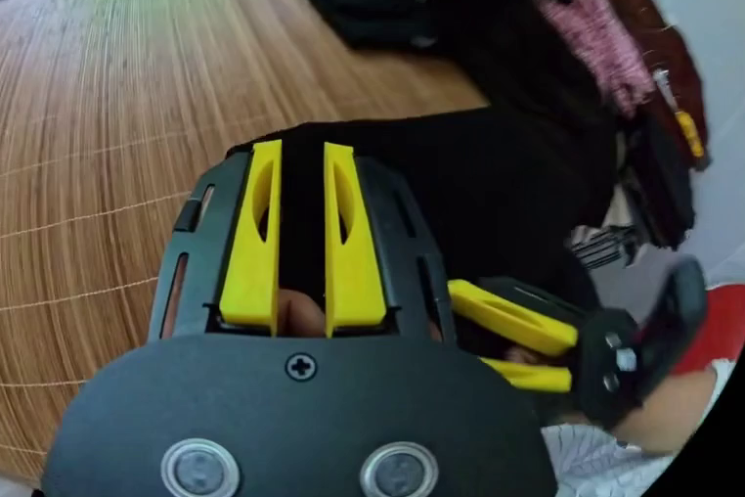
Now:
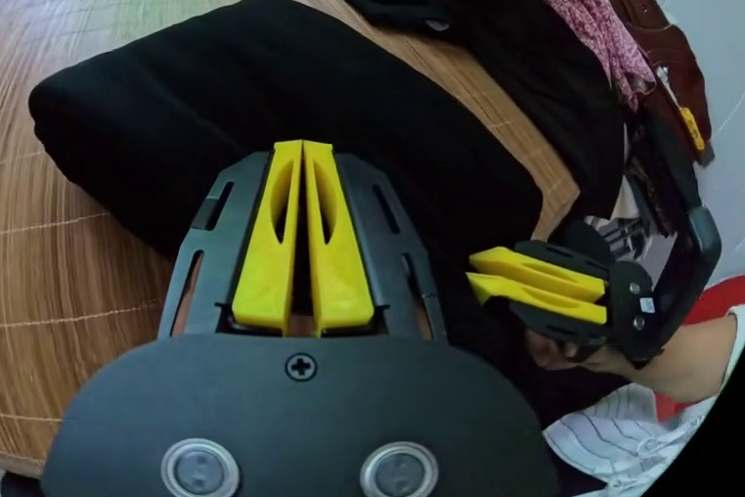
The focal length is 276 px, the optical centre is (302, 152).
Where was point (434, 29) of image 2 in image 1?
[420, 46]
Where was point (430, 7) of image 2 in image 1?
[416, 21]
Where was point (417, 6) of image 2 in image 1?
[402, 20]
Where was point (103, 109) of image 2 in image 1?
moved
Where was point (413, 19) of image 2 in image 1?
[396, 36]
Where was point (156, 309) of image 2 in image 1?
hidden
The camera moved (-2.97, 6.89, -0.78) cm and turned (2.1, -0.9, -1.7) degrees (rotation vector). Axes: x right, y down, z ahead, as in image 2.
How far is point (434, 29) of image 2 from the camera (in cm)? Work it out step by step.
Match in image 1: (420, 46)
Lens distortion: too large to triangulate
Depth ≈ 48.7 cm
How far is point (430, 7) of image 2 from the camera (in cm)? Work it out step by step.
Match in image 1: (416, 21)
Lens distortion: too large to triangulate
Depth ≈ 48.0 cm
